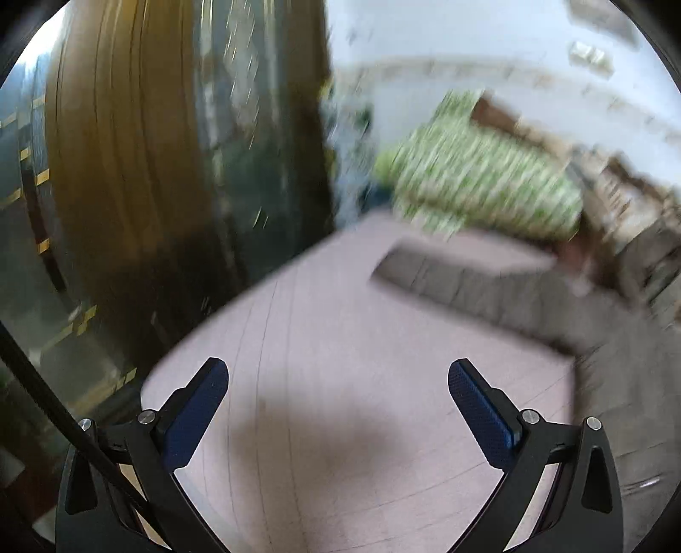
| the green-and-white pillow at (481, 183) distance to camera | 49 cm. |
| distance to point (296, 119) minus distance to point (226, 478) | 59 cm. |
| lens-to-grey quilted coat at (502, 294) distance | 38 cm. |
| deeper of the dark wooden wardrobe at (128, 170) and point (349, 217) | Point (349, 217). |
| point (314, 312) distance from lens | 42 cm. |
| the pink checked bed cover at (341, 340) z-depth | 36 cm. |
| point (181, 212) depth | 58 cm. |
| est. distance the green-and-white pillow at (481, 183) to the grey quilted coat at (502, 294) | 27 cm. |
